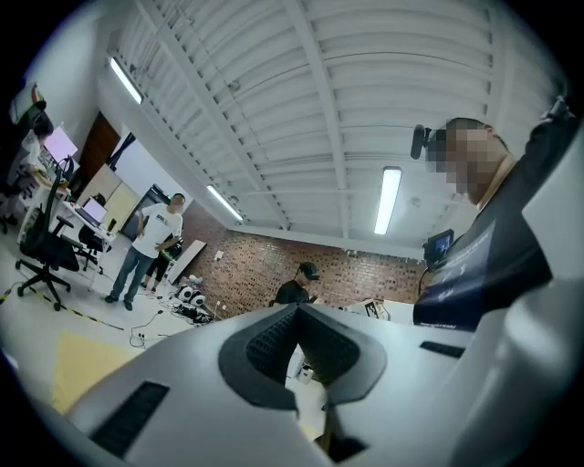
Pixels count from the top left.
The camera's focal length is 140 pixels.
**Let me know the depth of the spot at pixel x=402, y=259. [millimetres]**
Approx. 2248 mm.

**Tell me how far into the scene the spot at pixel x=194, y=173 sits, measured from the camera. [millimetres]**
Approx. 2641 mm.

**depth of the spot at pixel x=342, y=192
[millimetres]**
Approx. 1906 mm.

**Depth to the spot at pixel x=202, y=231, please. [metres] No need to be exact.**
Approx. 4.87 m.

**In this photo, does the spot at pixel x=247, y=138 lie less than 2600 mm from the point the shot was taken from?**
Yes.

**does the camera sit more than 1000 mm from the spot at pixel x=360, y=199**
Yes.

